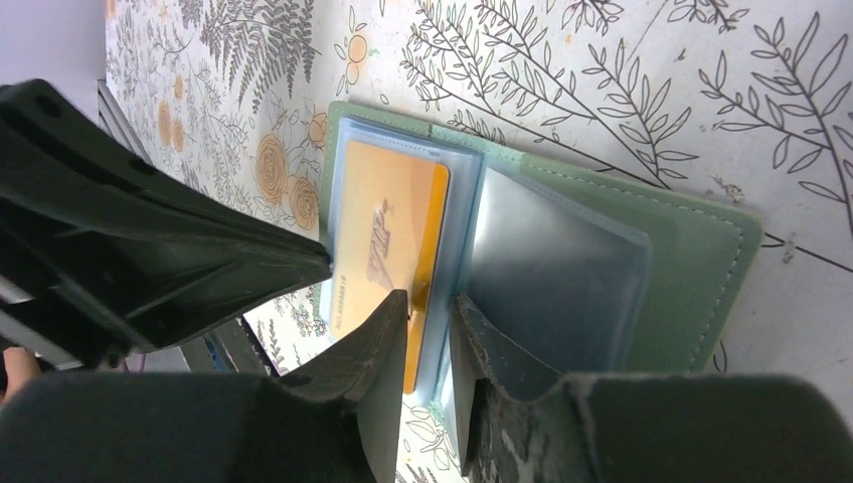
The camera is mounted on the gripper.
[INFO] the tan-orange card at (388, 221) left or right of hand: left
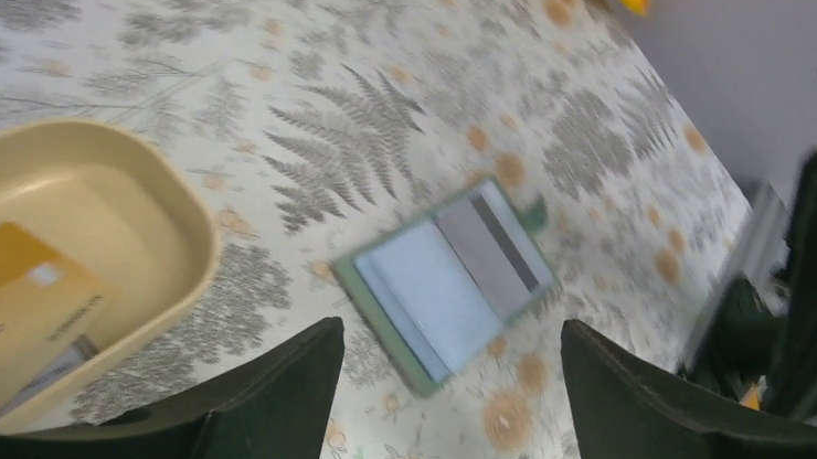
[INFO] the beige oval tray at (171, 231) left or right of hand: left
